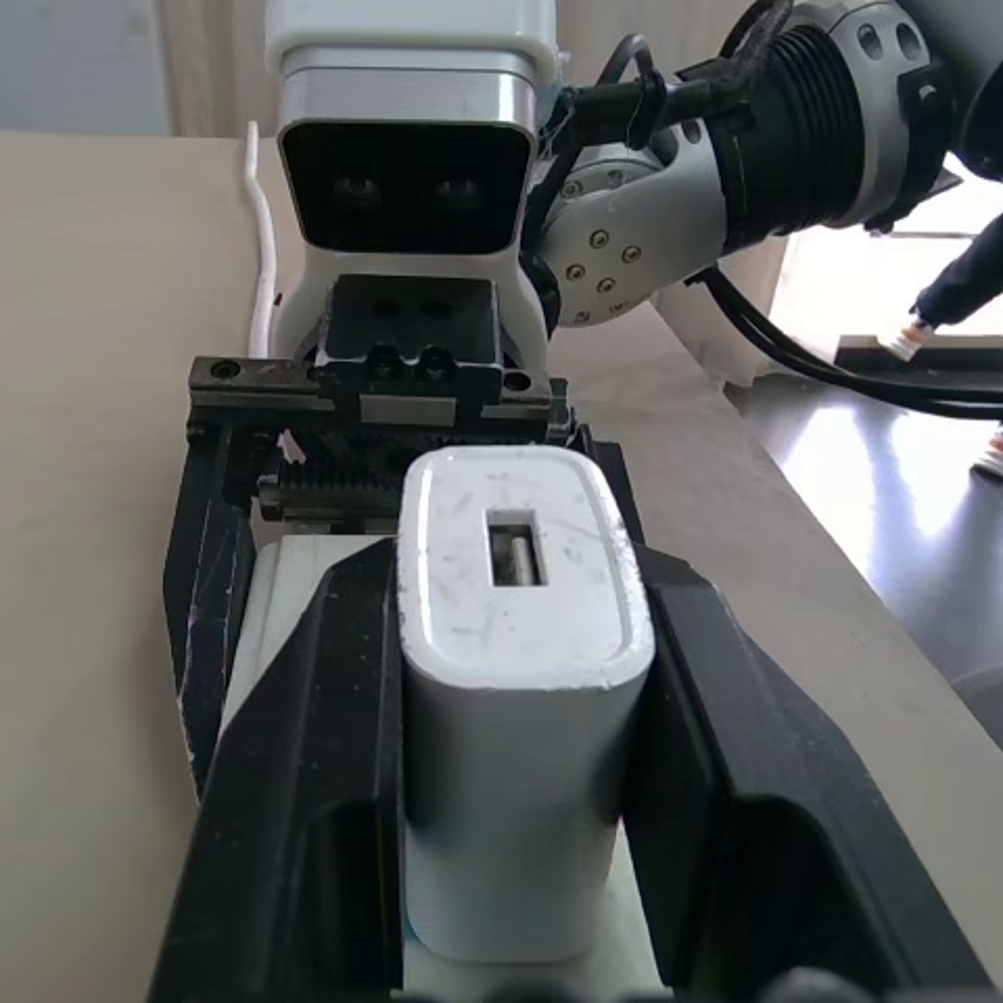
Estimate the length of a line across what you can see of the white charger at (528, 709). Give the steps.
True span ≈ 5.6 cm
Opposite edges: (521, 446), (535, 960)
Apparent span = sqrt((535 - 521)^2 + (960 - 446)^2) = 514 px
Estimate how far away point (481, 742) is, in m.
0.070
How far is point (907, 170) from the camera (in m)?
0.230
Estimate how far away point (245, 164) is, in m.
0.527
